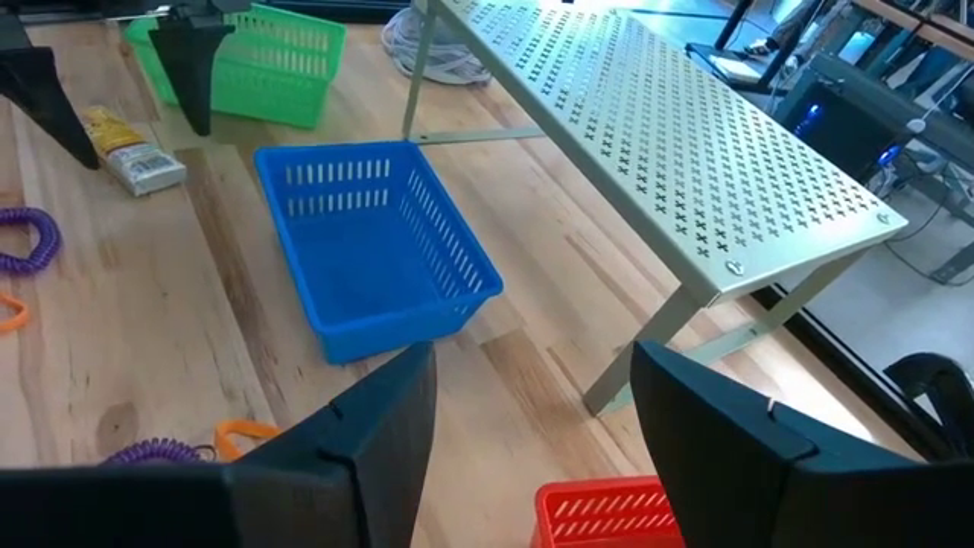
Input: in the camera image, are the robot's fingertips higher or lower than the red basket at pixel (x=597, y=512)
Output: Higher
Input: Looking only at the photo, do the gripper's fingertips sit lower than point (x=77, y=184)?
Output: Yes
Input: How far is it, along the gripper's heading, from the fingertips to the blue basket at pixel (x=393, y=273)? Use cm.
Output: 23.5 centimetres
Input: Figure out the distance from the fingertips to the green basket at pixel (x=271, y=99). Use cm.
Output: 41.0 centimetres
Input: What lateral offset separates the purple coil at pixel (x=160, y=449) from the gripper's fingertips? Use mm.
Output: Left 170 millimetres
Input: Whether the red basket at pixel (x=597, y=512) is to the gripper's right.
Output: Yes
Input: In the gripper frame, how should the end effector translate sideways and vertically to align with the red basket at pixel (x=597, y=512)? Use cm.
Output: Right 3.8 centimetres, then down 14.0 centimetres
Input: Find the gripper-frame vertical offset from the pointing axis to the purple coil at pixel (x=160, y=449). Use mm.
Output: Down 103 millimetres
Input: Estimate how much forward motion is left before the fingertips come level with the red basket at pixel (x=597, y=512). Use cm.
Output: 9.0 centimetres
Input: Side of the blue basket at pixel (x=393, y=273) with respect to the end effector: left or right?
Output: Left
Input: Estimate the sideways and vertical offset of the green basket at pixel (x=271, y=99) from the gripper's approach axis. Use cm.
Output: Left 20.6 centimetres, then up 4.7 centimetres
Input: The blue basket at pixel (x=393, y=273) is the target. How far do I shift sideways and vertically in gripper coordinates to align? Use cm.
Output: Left 8.6 centimetres, then down 6.9 centimetres
